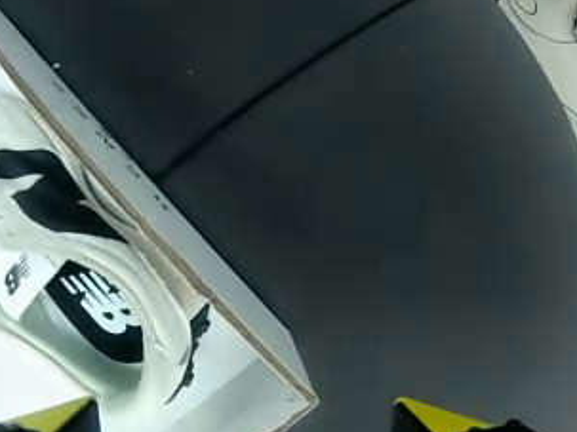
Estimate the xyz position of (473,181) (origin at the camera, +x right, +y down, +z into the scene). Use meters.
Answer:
(0.158, -0.032, 0.317)

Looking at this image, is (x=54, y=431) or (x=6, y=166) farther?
(x=6, y=166)

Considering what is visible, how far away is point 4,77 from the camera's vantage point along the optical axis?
24.9 centimetres

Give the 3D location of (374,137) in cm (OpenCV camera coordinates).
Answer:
(6.6, -6.0, 30.1)

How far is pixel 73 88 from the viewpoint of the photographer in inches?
10.33

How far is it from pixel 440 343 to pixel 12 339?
330mm

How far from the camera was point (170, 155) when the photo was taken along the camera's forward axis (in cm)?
27.9

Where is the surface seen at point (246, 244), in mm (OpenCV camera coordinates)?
(-30, 21, 292)

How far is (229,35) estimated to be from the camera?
278 millimetres

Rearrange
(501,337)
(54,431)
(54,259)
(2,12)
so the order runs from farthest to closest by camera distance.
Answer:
(501,337) → (2,12) → (54,259) → (54,431)

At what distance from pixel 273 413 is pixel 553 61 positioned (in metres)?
1.55

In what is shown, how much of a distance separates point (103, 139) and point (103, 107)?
0.05 metres

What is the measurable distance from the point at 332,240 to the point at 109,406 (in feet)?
0.64

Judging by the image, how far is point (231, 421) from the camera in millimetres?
235

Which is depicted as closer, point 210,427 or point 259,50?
point 210,427

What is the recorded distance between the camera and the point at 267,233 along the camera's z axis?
0.29 m

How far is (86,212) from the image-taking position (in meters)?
0.21

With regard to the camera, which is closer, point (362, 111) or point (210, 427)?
point (210, 427)

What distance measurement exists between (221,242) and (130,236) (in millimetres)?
76

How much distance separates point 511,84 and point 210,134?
0.27m

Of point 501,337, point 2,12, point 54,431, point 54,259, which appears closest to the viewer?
point 54,431

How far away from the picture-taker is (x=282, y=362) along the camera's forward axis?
8.00 inches

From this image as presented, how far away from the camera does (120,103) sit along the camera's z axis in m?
0.27
